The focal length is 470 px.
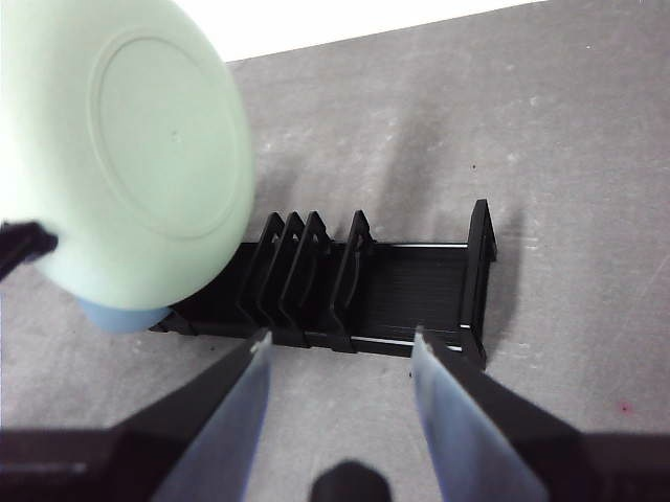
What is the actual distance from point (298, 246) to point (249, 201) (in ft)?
0.20

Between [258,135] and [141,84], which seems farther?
[258,135]

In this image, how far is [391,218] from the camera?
0.52 meters

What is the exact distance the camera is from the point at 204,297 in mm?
534

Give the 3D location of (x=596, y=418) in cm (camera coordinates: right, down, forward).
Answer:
(18.2, 12.2, 34.2)

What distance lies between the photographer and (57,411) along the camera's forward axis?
532 mm

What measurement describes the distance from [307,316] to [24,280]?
0.50 metres

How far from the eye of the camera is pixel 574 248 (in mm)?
420

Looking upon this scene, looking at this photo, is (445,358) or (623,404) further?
(623,404)

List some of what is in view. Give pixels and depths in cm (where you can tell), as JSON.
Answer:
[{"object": "green plate", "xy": [137, 157], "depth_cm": 29.5}, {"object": "rack", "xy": [419, 272], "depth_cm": 45.9}, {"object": "blue plate", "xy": [116, 315]}]

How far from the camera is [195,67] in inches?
12.93

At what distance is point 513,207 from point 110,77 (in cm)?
36.4

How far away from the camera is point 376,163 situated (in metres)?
0.57

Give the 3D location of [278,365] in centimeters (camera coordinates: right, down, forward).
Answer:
(-6.3, 11.4, 46.3)

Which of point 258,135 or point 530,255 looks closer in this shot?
point 530,255

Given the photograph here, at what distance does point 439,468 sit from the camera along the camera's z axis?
0.356 ft

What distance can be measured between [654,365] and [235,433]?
35.8 centimetres

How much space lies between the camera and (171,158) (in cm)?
31.4
